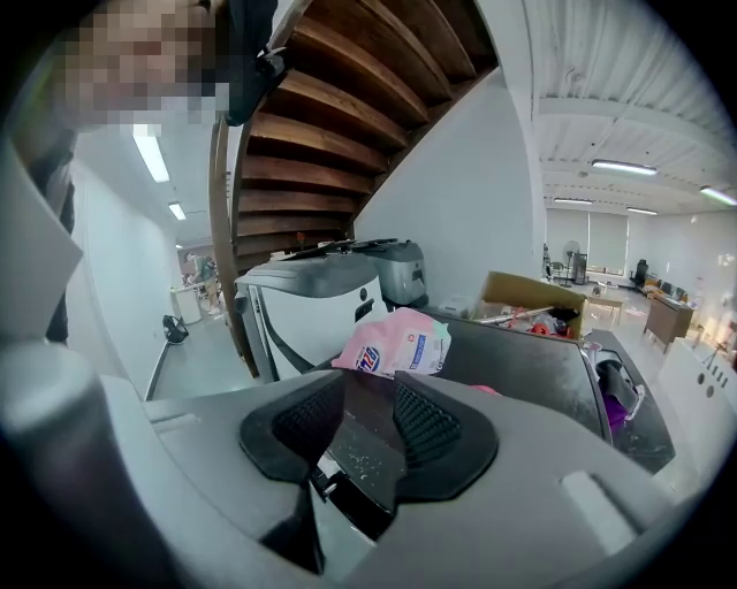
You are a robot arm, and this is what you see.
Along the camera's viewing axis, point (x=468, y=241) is 123.3 centimeters out.
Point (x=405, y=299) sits 116.6 centimeters from the camera.
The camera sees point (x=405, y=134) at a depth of 113.9 centimeters.
